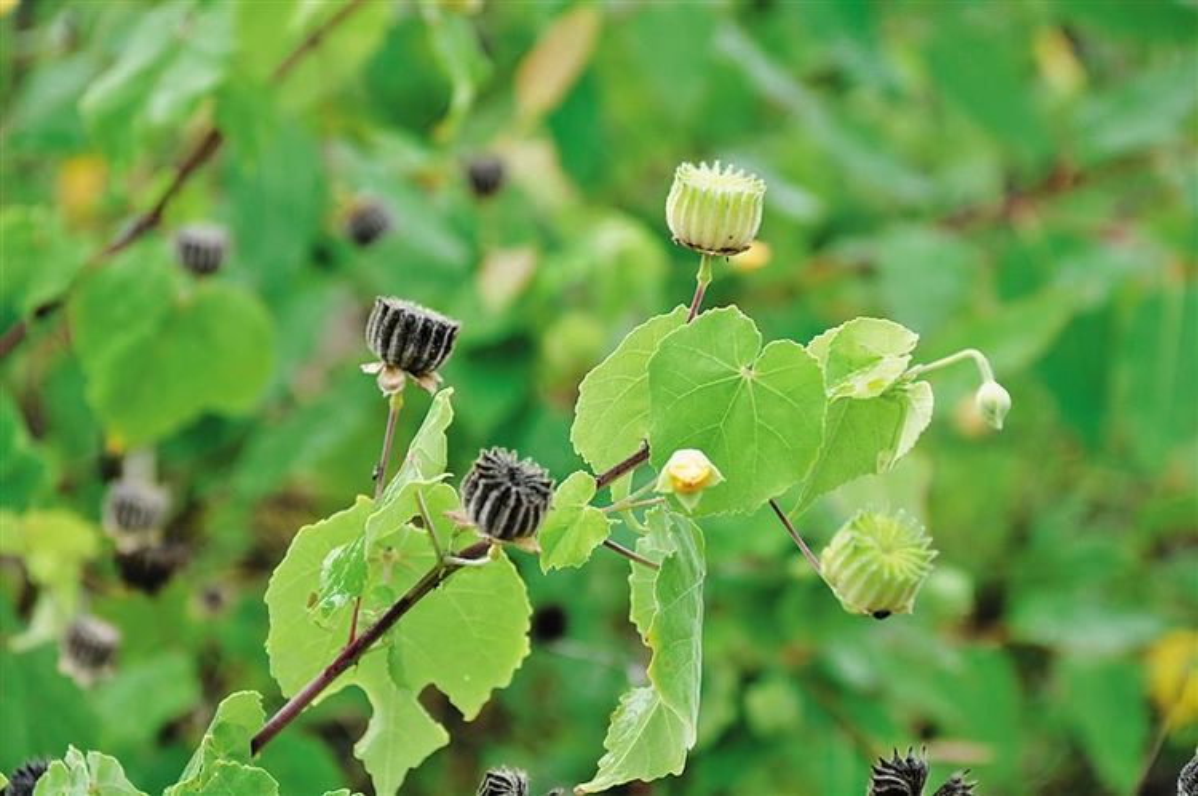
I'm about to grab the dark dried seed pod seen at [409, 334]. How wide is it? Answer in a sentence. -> The estimated width of the dark dried seed pod seen at [409, 334] is 1.6 centimetres.
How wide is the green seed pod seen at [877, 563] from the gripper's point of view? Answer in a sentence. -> The real-world width of the green seed pod seen at [877, 563] is close to 1.9 centimetres.
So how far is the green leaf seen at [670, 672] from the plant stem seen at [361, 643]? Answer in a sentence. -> The actual distance between the green leaf seen at [670, 672] and the plant stem seen at [361, 643] is close to 5.8 centimetres.
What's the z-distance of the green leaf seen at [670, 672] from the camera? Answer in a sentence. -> Seen from the camera, the green leaf seen at [670, 672] lies at a depth of 40.7 centimetres.
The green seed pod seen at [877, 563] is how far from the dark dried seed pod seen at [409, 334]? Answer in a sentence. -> The actual distance between the dark dried seed pod seen at [409, 334] and the green seed pod seen at [877, 563] is close to 9.3 centimetres.
